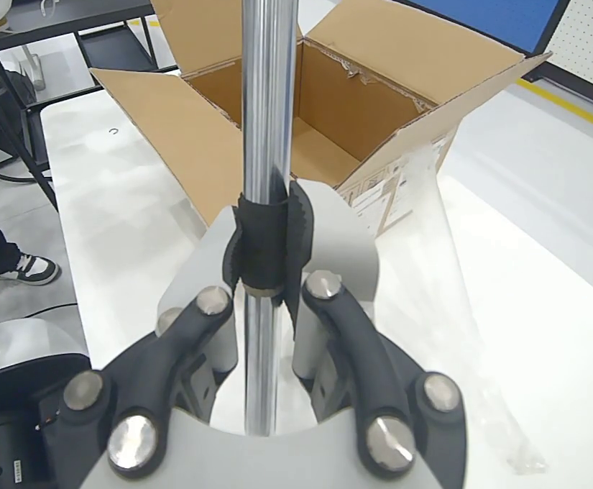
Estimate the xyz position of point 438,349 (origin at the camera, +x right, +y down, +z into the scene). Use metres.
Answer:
(0.154, 0.120, 0.410)

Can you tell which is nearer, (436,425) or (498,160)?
(436,425)

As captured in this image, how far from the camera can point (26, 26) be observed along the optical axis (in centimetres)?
68.7

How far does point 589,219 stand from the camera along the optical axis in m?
1.33

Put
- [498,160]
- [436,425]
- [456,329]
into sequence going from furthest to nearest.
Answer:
1. [498,160]
2. [456,329]
3. [436,425]

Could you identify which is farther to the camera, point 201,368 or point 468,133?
point 468,133

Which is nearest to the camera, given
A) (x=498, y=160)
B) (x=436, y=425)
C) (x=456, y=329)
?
(x=436, y=425)

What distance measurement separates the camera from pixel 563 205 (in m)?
1.37

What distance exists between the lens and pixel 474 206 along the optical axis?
0.53 metres

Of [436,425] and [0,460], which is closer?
[436,425]

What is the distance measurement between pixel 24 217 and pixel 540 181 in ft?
6.82

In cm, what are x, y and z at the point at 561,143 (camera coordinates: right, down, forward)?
(124.3, -45.0, 159.3)

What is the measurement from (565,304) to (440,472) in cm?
48.8

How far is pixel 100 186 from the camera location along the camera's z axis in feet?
1.77

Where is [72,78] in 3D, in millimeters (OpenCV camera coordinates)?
(-1382, -981, 1892)

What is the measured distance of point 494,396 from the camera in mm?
385

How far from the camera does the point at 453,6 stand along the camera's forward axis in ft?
6.83

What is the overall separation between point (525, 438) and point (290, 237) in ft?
1.27

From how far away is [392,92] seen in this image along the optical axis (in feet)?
1.50

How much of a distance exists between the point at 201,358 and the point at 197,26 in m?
0.52

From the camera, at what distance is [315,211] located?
0.10m

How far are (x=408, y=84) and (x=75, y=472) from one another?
1.603ft
